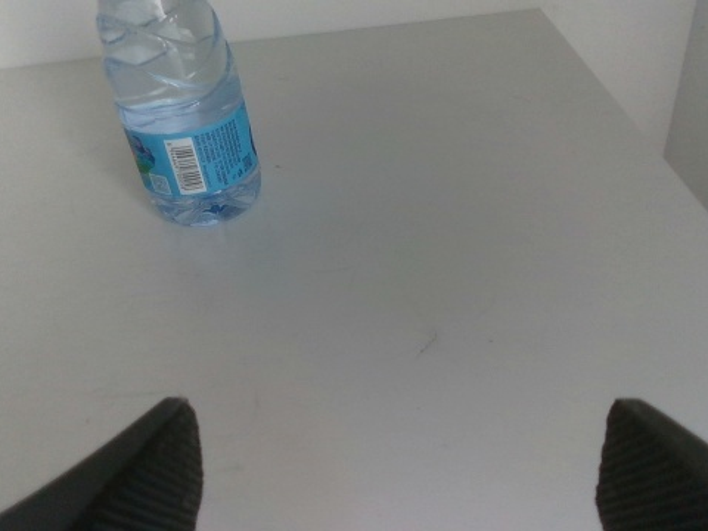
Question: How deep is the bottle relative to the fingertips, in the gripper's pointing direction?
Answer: Approx. 24.0 centimetres

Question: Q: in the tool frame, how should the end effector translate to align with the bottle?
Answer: Left by 10.4 centimetres / up by 5.2 centimetres

